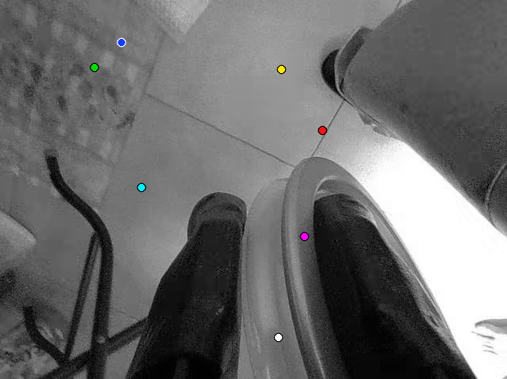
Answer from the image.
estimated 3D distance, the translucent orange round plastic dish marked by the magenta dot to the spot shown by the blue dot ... 61.2 cm
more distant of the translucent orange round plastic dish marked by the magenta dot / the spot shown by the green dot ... the spot shown by the green dot
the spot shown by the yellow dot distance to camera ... 56.3 cm
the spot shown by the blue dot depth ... 56.8 cm
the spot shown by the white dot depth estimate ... 6.7 cm
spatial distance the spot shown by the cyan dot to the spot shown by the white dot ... 66.5 cm
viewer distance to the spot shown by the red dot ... 59.4 cm
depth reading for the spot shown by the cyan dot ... 68.3 cm
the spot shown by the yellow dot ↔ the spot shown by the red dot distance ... 13.2 cm
